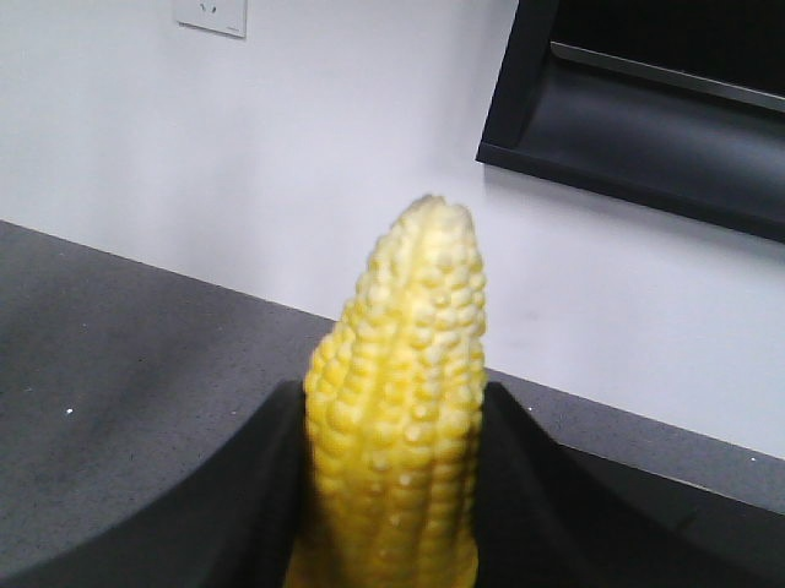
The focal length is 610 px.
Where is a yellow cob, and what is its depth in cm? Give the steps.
Pixel: (396, 376)
Endpoints: (306, 389), (481, 396)
Span in pixels = √((481 − 306)² + (396 − 389)²) = 175 px
Physical span ≈ 3.2 cm
Distance from the camera = focal length × physical span ÷ span in pixels = 610 × 3.2 ÷ 175 = 11.2 cm
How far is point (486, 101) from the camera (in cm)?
66.9
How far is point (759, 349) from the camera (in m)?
0.732
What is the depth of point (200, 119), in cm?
76.1
